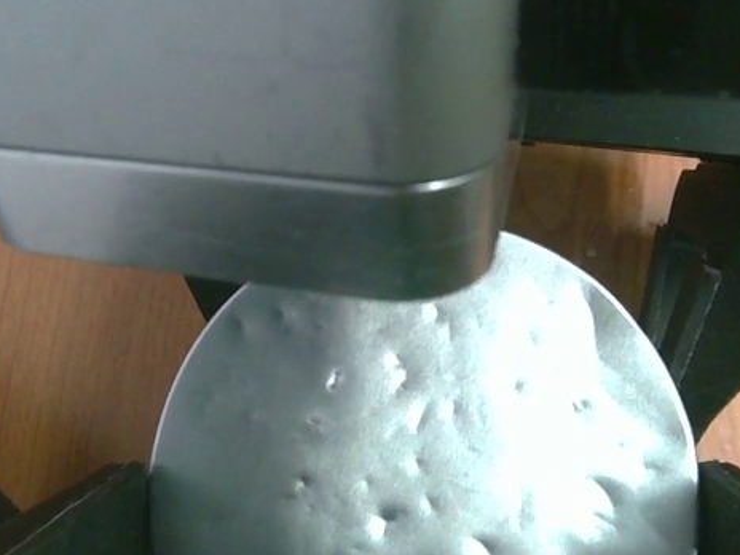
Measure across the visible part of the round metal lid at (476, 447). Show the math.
True size ≈ 8.2 cm
Opposite edges: (155, 447), (692, 447)
Size in the image = 692 − 155 = 537 px
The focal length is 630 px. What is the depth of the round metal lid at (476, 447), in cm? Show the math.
Depth = focal length × true size / size in the image = 630 × 8.2 / 537 = 9.6 cm
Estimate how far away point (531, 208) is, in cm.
16.9
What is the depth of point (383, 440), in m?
0.096
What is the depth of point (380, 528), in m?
0.092
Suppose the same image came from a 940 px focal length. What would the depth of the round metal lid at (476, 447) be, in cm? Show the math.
Depth = focal length × true size / size in the image = 940 × 8.2 / 537 = 14.4 cm
